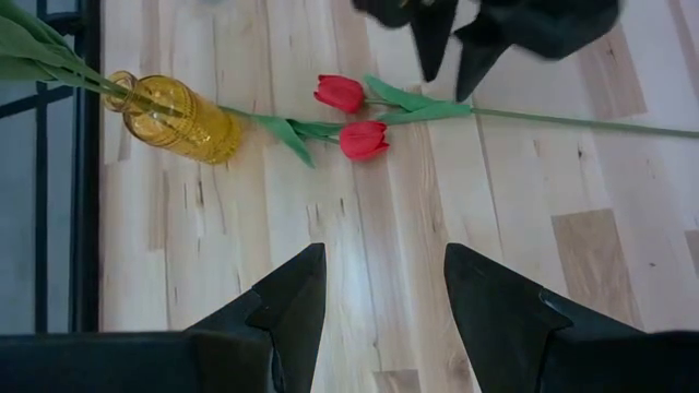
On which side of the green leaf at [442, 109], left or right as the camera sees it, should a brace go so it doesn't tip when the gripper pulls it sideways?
left
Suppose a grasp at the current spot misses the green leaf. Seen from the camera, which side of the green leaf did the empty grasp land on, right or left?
left
